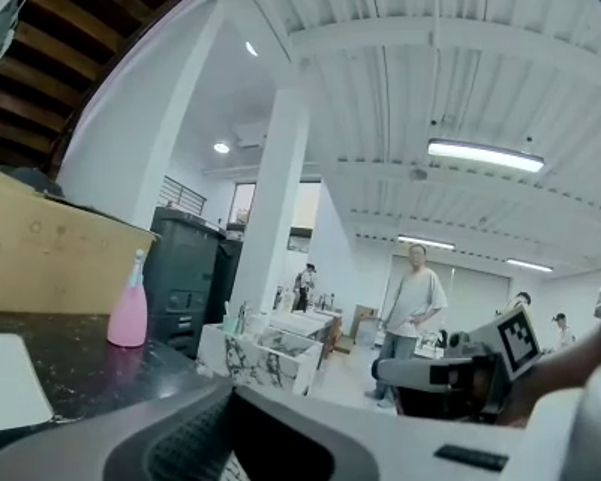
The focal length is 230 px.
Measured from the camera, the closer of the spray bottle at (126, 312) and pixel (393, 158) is the spray bottle at (126, 312).
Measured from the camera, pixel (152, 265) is 0.98 metres away.
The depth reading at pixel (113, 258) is 0.48 metres.
